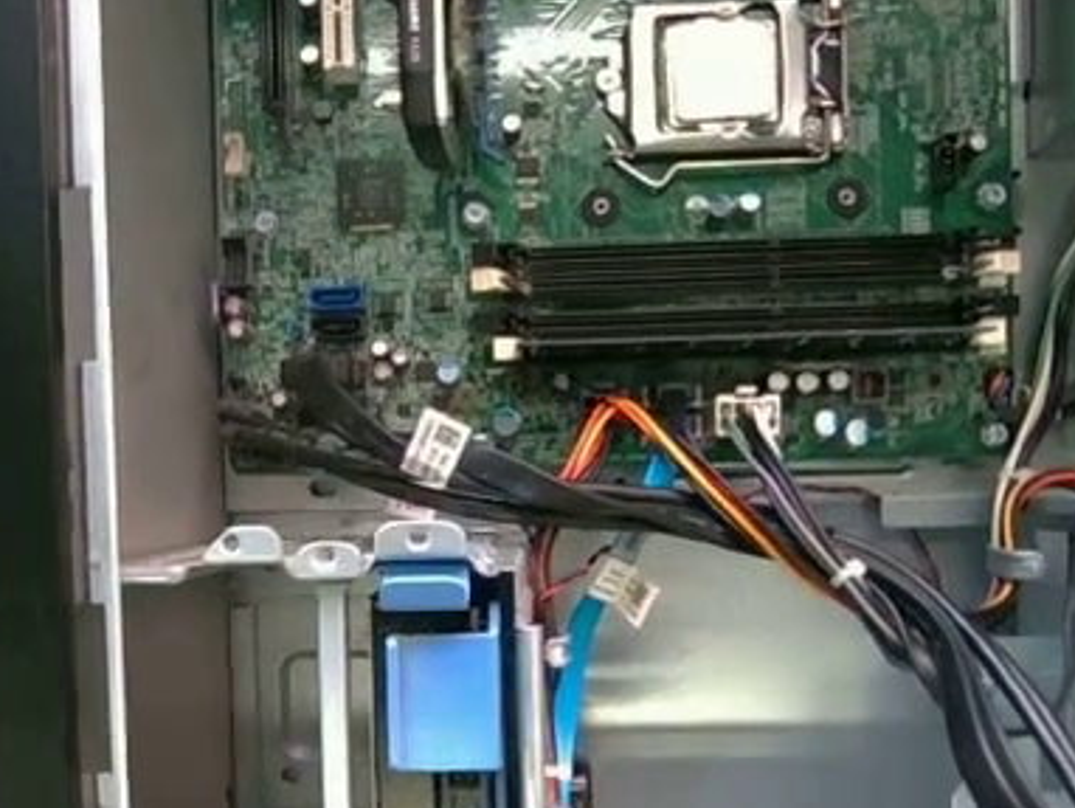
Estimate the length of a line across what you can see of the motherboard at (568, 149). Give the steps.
Actual size ≈ 24.4 cm
Endpoints: (218, 149), (1011, 149)
Size in pixels = 1011 - 218 = 793 px
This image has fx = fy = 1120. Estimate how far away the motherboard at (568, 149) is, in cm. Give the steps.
Distance = focal length · actual size / size in pixels = 1120 · 24.4 / 793 = 34.5 cm
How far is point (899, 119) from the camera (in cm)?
33.6
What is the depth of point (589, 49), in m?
0.34
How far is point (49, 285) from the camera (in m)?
0.20
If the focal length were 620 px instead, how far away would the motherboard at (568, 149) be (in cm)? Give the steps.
Distance = focal length · actual size / size in pixels = 620 · 24.4 / 793 = 19.1 cm
